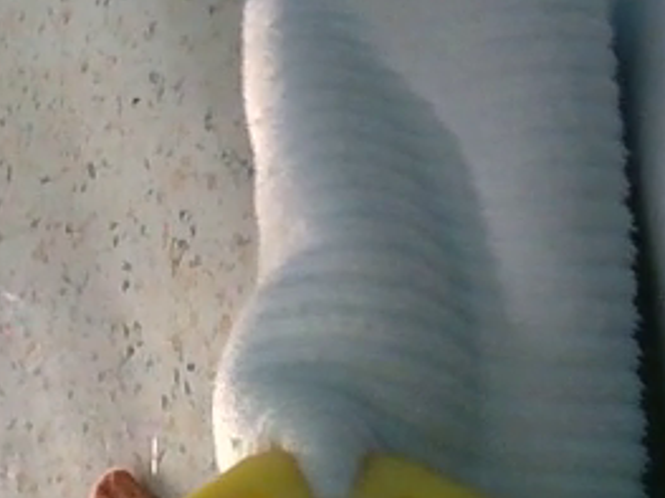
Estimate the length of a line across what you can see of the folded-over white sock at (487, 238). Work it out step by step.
True size ≈ 4.0 cm
Edges: (261, 238), (630, 238)
Size in pixels = 630 - 261 = 369 px
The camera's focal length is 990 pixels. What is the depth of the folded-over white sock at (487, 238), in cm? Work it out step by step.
Distance from the camera = focal length · true size / size in pixels = 990 · 4.0 / 369 = 10.7 cm
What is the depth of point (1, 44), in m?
0.253
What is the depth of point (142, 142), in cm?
19.6
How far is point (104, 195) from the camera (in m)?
0.204
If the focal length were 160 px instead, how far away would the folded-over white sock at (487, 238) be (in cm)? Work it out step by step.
Distance from the camera = focal length · true size / size in pixels = 160 · 4.0 / 369 = 1.7 cm
